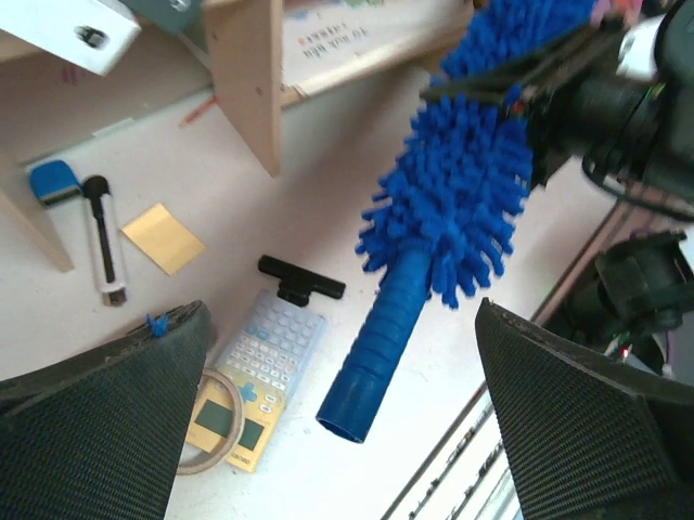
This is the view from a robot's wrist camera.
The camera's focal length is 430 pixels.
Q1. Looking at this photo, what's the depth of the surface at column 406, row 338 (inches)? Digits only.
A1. 8.1

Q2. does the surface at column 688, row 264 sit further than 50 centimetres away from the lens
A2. no

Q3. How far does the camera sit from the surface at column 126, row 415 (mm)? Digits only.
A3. 93

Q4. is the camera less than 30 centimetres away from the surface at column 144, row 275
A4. no

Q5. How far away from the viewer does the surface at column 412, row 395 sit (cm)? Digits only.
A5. 43.9

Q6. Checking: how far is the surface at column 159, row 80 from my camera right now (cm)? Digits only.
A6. 56.8

